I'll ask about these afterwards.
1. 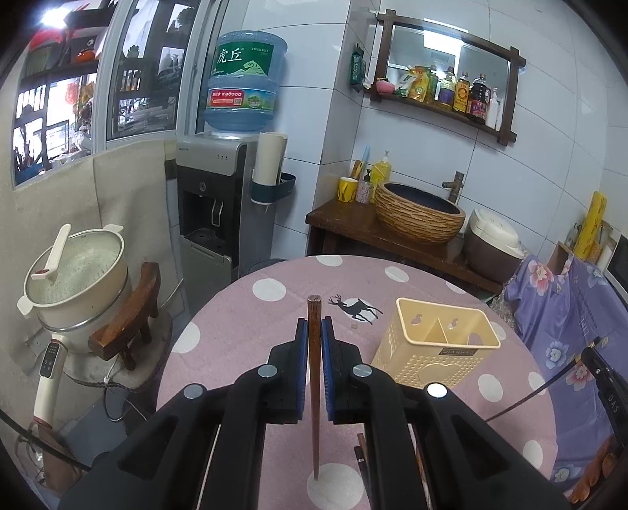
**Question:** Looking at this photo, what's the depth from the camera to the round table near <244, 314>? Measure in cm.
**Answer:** 41.6

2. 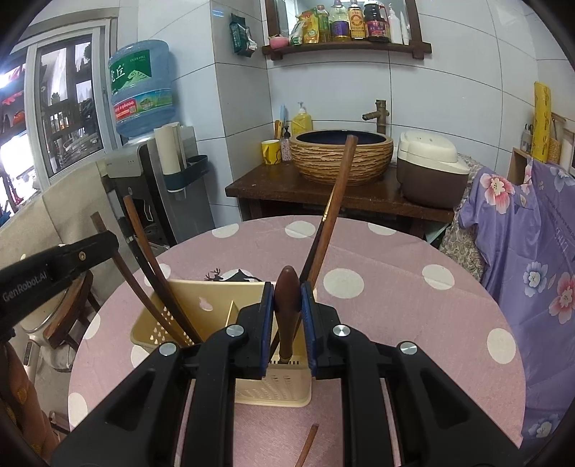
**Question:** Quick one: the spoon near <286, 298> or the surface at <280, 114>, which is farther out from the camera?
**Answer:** surface at <280, 114>

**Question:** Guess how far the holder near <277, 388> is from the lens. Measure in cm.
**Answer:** 15.2

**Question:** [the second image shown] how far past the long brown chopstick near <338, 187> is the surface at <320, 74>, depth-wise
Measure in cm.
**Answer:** 68.3

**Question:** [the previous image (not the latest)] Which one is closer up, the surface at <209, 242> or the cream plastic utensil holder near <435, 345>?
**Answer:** cream plastic utensil holder near <435, 345>

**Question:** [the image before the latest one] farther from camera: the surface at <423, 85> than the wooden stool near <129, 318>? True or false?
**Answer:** True.

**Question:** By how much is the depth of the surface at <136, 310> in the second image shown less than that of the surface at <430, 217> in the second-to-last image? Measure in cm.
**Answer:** 40.2

